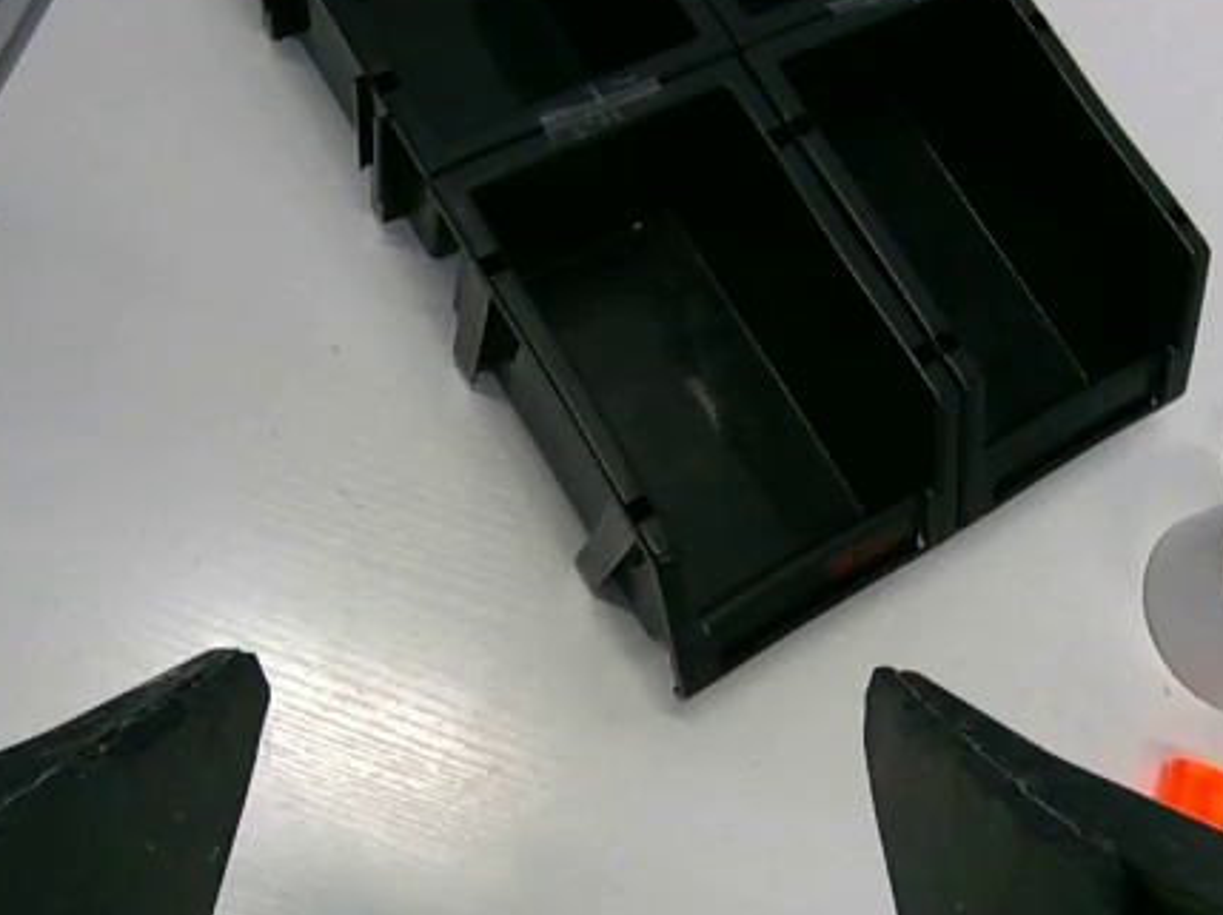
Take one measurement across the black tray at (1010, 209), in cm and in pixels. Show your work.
Actual size ≈ 17.4 cm
Edge pixels: (908, 2), (1109, 430)
Size in pixels = √((1109 - 908)² + (430 - 2)²) = 473 px
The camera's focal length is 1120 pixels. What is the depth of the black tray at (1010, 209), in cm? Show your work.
Distance = focal length × actual size / size in pixels = 1120 × 17.4 / 473 = 41.2 cm
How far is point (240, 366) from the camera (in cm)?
40.2
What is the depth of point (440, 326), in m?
0.419
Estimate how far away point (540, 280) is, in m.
0.427
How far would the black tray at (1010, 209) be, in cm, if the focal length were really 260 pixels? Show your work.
Distance = focal length × actual size / size in pixels = 260 × 17.4 / 473 = 9.6 cm
